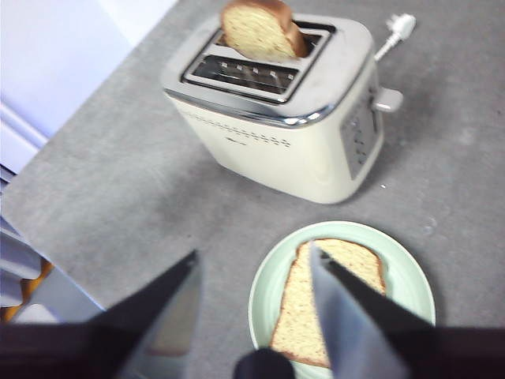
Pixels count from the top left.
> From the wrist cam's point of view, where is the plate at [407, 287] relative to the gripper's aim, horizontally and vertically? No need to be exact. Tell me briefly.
Approximately 164 millimeters to the right and 171 millimeters down.
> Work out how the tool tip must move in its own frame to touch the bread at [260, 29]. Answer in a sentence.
The TCP reaches the bread at [260, 29] after a tool-frame translation of 3 millimeters to the right, 94 millimeters up and 332 millimeters forward.
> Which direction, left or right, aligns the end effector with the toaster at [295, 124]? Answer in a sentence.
For the toaster at [295, 124], it's right.
